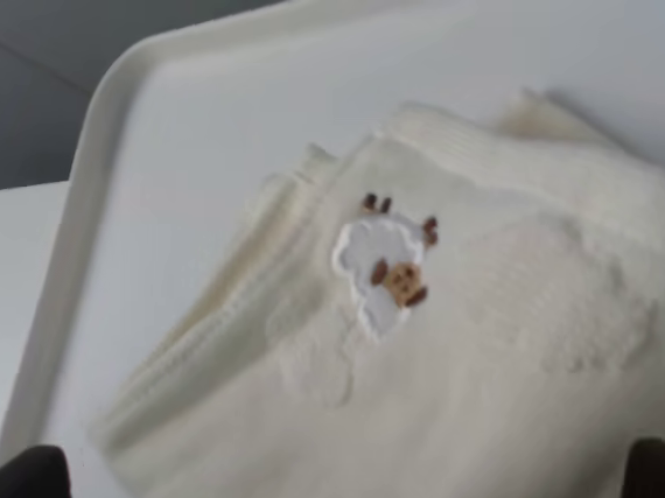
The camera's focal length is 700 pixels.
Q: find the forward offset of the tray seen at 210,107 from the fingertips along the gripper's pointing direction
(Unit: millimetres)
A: 206 millimetres or so.
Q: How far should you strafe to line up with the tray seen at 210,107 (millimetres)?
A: Looks like 52 millimetres left.
